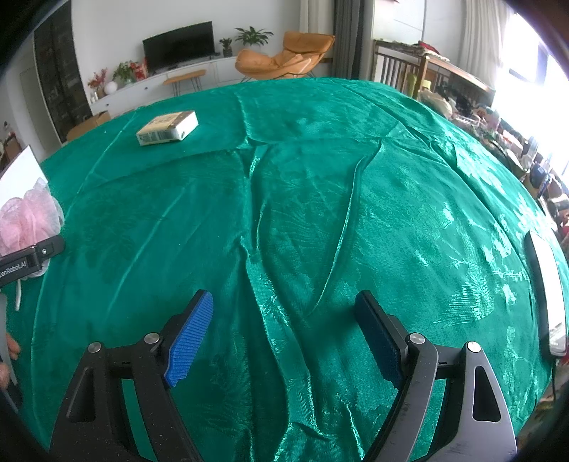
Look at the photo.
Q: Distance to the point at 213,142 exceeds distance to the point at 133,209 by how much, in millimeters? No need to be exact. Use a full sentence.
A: Relative to the point at 133,209, the point at 213,142 is further back by 62 millimeters.
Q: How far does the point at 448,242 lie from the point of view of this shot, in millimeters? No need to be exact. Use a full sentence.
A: The point at 448,242 lies at roughly 134 millimeters from the camera.
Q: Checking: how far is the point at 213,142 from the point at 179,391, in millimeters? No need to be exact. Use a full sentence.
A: The distance of the point at 213,142 from the point at 179,391 is about 233 millimeters.
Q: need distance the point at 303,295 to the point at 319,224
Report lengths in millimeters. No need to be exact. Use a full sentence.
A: Going straight from the point at 303,295 to the point at 319,224 covers 52 millimeters.
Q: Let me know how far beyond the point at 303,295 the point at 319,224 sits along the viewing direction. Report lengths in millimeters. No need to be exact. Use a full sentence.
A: The offset in depth of the point at 319,224 relative to the point at 303,295 is 31 millimeters.
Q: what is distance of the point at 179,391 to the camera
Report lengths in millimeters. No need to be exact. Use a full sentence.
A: The depth at the point at 179,391 is 81 millimeters.
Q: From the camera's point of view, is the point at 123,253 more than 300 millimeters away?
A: Nope.
